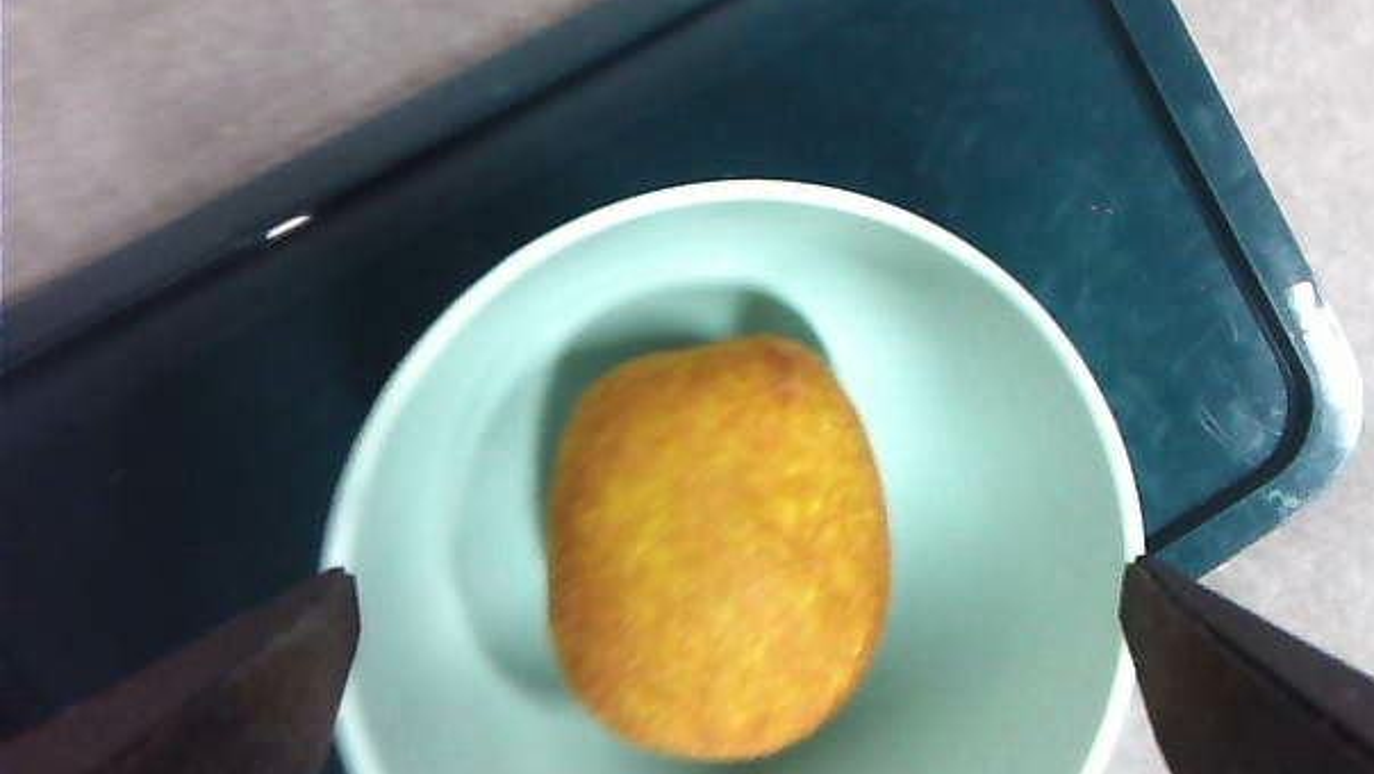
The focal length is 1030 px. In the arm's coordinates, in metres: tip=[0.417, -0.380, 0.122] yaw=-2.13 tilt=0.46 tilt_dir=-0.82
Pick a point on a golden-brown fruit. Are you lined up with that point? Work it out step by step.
Golden-brown fruit: pixel (717, 547)
Going straight down, the gripper lands at: (723, 555)
Offset right in the image: about -0.001 m
Offset up in the image: about 0.001 m
Image right, in the arm's axes = (cos(yaw), sin(yaw)) = (cos(-2.13), sin(-2.13)) = (-0.531, -0.848)
Image up, in the arm's axes = (-sin(yaw), cos(yaw)) = (0.848, -0.531)
Move = offset right * image right + offset up * image up = -0.001 * (-0.531, -0.848) + 0.001 * (0.848, -0.531) = (0.001, 0.000) m
Goal = tip + move = (0.417, -0.380) + (0.001, 0.000) = (0.418, -0.380) m
Distance to move = sqrt(0.001^2 + 0.000^2) = 0.001 m
Lined up (within 0.02 m)? 0.001 < 0.02, so yes
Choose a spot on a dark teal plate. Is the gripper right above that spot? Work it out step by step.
Dark teal plate: pixel (913, 94)
Going straight down, the gripper lands at: (723, 555)
Offset right in the image: about 0.046 m
Offset up in the image: about 0.089 m
Image right, in the arm's axes = (cos(yaw), sin(yaw)) = (cos(-2.13), sin(-2.13)) = (-0.531, -0.848)
Image up, in the arm's axes = (-sin(yaw), cos(yaw)) = (0.848, -0.531)
Move = offset right * image right + offset up * image up = 0.046 * (-0.531, -0.848) + 0.089 * (0.848, -0.531) = (0.051, -0.086) m
Goal = tip + move = (0.417, -0.380) + (0.051, -0.086) = (0.468, -0.466) m
Distance to move = sqrt(0.051^2 + (-0.086)^2) = 0.100 m
Lined up (within 0.02 m)? 0.100 >= 0.02, so no
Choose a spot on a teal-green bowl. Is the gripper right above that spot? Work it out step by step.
Teal-green bowl: pixel (977, 454)
Going straight down, the gripper lands at: (723, 555)
Offset right in the image: about 0.049 m
Offset up in the image: about 0.014 m
Image right, in the arm's axes = (cos(yaw), sin(yaw)) = (cos(-2.13), sin(-2.13)) = (-0.531, -0.848)
Image up, in the arm's axes = (-sin(yaw), cos(yaw)) = (0.848, -0.531)
Move = offset right * image right + offset up * image up = 0.049 * (-0.531, -0.848) + 0.014 * (0.848, -0.531) = (-0.014, -0.049) m
Goal = tip + move = (0.417, -0.380) + (-0.014, -0.049) = (0.403, -0.429) m
Distance to move = sqrt((-0.014)^2 + (-0.049)^2) = 0.051 m
Lined up (within 0.02 m)? 0.051 >= 0.02, so no
